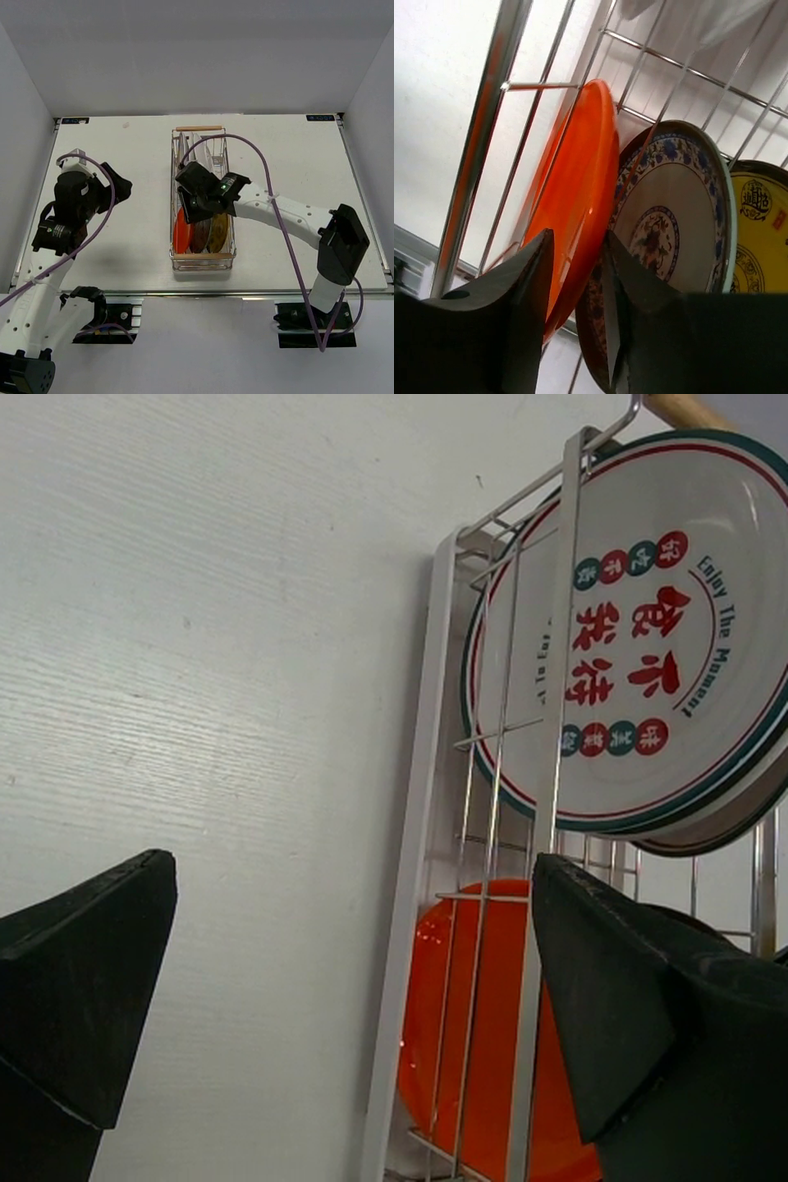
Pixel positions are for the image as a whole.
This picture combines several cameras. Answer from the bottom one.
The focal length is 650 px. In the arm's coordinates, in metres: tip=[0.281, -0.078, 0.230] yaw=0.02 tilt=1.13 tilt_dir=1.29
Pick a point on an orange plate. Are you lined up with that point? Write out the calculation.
Orange plate: at (477, 1034)
Spot straight below the gripper: (145, 882)
Gap right in the image ≈ 0.149 m
Gap up in the image ≈ -0.077 m
Image right, in the arm's axes = (cos(yaw), sin(yaw)) = (cos(0.02), sin(0.02)) = (1.000, 0.020)
Image up, in the arm's axes = (-sin(yaw), cos(yaw)) = (-0.020, 1.000)
Move = gap right × image right + gap up × image up = 0.149 × (1.000, 0.020) + (-0.077) × (-0.020, 1.000) = (0.151, -0.074) m
Target = tip + move = (0.281, -0.078) + (0.151, -0.074) = (0.432, -0.152) m
Distance to move = √(0.151² + (-0.074)²) = 0.168 m
Lined up (within 0.02 m)? 0.168 ≥ 0.02, so no
